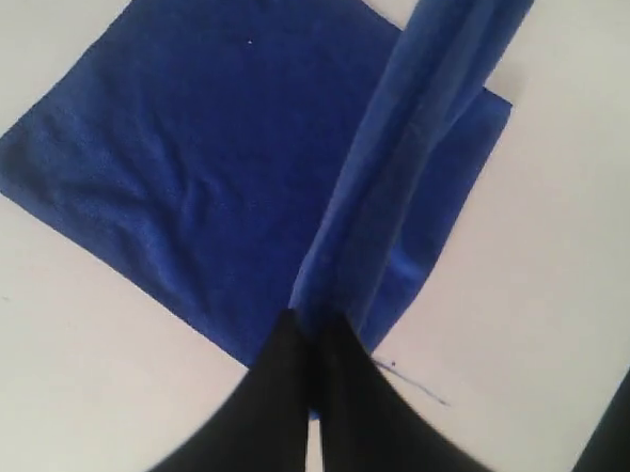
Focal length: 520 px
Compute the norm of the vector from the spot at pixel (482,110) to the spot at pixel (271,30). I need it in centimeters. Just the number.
18.6
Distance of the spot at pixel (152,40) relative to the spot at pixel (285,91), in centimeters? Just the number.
10.9
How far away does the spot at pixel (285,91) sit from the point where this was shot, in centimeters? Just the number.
40.7
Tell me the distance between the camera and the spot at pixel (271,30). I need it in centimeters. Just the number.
41.2
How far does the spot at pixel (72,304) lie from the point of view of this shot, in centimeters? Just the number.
37.4
